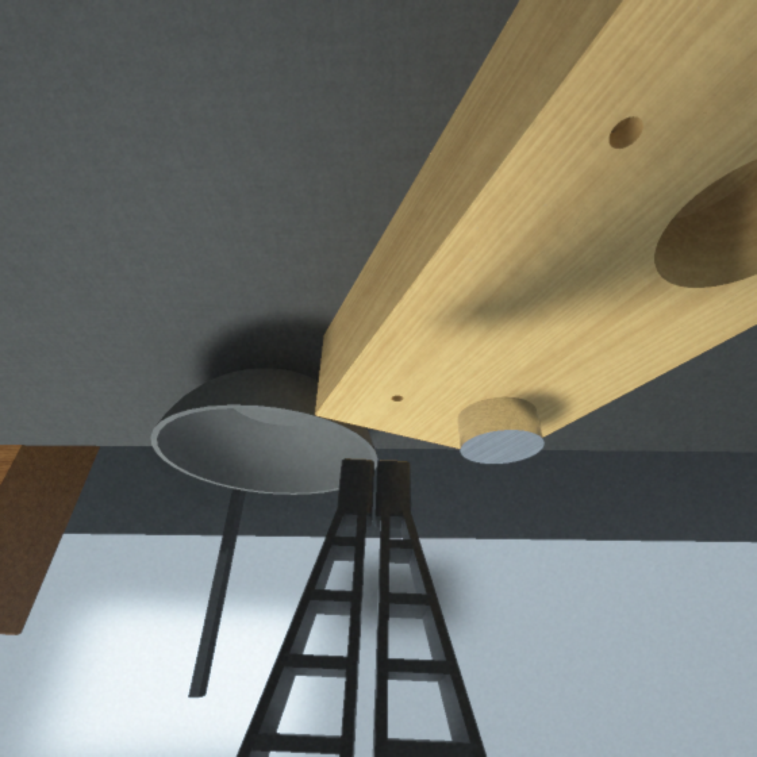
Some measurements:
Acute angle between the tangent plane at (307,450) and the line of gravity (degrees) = 38
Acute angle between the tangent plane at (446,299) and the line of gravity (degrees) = 90
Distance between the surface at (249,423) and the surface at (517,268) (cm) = 22.2
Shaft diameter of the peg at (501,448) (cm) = 3.5
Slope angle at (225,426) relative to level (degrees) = 46
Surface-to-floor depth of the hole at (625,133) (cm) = 0.7
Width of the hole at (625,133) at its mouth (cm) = 0.7
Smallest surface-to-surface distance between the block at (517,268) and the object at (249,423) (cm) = 0.6
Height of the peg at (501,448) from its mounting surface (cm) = 1.6
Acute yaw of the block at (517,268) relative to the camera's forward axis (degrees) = 25
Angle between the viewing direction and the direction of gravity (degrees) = 56
